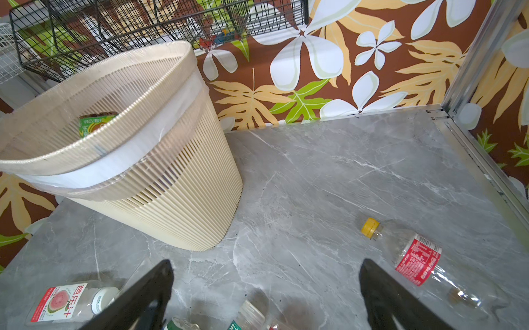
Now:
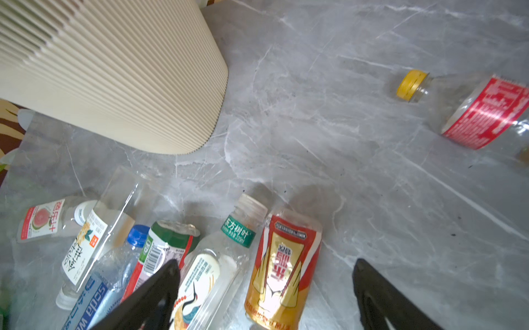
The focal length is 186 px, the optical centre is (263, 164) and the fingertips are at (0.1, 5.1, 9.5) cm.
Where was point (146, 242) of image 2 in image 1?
out of view
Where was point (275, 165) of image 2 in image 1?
[273, 274]
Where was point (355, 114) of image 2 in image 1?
[335, 239]
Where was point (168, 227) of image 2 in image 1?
[180, 327]
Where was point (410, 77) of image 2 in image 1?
[369, 223]
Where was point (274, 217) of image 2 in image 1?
[270, 328]
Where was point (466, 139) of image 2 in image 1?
[408, 278]
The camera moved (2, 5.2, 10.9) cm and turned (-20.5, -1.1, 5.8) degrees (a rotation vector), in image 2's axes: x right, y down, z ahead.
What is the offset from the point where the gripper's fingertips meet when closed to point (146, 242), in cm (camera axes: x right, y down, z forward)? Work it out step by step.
Same point in image 1: out of view, so can't triangulate
Estimated depth: about 22.2 cm
Right of the camera: about -14.0 cm
Down from the camera: about 8.8 cm
From the fingertips = (right, down, depth) - fingertips = (-14.0, 8.8, 22.2) - (0.1, 5.1, 9.5) = (-14.1, 3.7, 12.7) cm
Would the fingertips close on that exact spot? no
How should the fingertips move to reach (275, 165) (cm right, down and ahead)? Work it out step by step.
Same point in image 1: (273, 274)
Lens distortion: small, but non-square pixels can throw off triangulation
Estimated depth: about 26.8 cm
Right of the camera = (x - centre x) * depth / focal length = (275 - 263) * 26.8 / 186 = 1.7 cm
Down from the camera = (y - centre y) * depth / focal length = (165 - 164) * 26.8 / 186 = 0.1 cm
From the fingertips = (right, down, depth) - fingertips = (1.7, 0.1, 26.8) - (0.1, 5.1, 9.5) = (1.6, -5.0, 17.3) cm
Would the fingertips close on that exact spot? no
